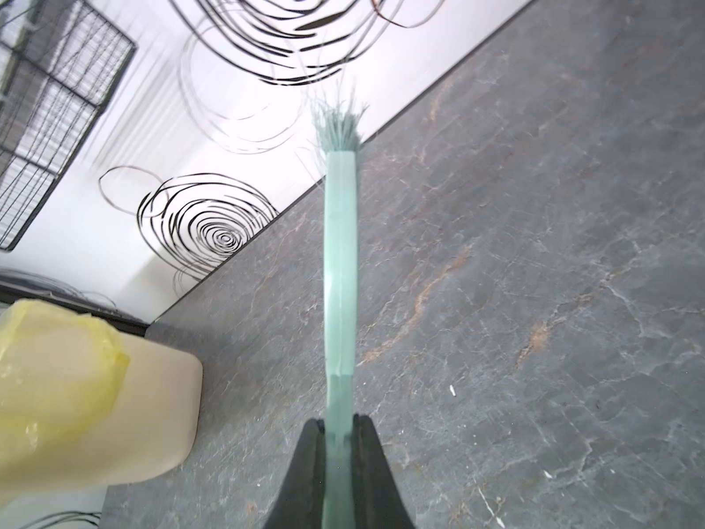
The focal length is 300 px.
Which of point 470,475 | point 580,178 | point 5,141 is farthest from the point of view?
point 5,141

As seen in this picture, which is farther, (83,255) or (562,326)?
(83,255)

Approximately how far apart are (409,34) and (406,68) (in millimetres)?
42

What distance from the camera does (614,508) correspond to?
0.20 metres

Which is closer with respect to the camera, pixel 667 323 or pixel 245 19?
pixel 667 323

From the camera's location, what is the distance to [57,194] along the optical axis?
528 millimetres

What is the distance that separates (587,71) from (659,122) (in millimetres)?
95

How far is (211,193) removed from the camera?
0.58 meters

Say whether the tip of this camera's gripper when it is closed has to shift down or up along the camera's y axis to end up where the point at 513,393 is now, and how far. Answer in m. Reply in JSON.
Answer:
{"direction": "down", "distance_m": 0.049}

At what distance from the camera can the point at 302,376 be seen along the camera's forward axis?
392mm

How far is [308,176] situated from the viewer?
582 millimetres

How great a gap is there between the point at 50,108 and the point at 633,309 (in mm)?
693

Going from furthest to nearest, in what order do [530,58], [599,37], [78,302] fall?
[78,302], [530,58], [599,37]

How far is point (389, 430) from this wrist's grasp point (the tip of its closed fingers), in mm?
233

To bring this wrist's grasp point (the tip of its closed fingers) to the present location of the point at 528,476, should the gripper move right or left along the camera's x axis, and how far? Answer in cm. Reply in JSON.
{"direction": "right", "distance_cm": 13.5}

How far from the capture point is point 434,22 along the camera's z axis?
42.9cm

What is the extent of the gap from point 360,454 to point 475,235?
290mm

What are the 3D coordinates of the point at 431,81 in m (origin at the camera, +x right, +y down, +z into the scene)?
(0.125, -0.276, 0.484)

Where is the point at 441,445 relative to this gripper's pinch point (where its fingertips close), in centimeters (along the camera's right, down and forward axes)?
(8.4, 10.0, 17.2)

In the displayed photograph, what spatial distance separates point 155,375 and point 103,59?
0.43 meters

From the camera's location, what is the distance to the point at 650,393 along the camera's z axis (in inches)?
8.16

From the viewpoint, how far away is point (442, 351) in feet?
0.98

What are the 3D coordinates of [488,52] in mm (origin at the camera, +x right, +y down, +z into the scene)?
(184, -272, 415)

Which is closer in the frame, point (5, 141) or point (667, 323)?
point (667, 323)

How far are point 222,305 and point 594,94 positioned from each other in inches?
24.86

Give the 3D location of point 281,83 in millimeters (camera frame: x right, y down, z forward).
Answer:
(-112, -265, 455)

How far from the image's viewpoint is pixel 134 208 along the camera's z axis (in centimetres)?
57.9
